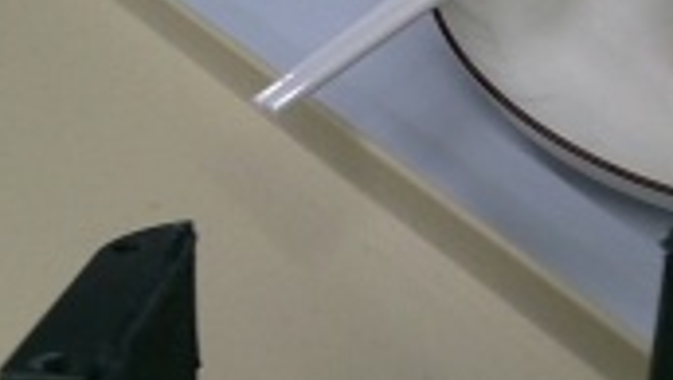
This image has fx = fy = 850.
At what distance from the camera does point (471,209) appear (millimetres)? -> Around 220 millimeters.
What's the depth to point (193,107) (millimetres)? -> Around 245 millimeters.
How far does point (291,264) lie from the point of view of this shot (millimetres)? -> Around 211 millimeters.
